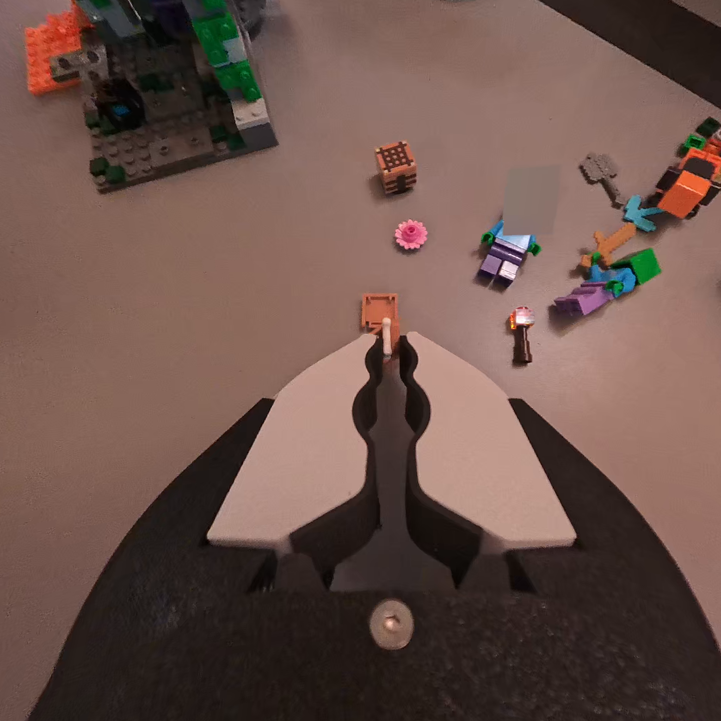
### How long would a straight line from the surface at <403, 444> to the surface at <139, 507> be in inches?
4.4

### Is the surface at <219, 152> at less than 5 inches from the camera? Yes or no?
no

### Given 3 inches, is the surface at <282, 349> nearer the camera than that? Yes or no?
no

### How far does the camera sit from the surface at <534, 298> in inches?
6.5

### At what distance from the camera does the surface at <403, 444> appear in inches?
6.1

### How much distance separates the camera from the surface at <139, 507> in inches?
6.4

### depth from camera for the surface at <17, 582>
(Unit: inches)
6.3

### What depth would a depth sensor at the camera report for the surface at <284, 276> in inches?
7.2

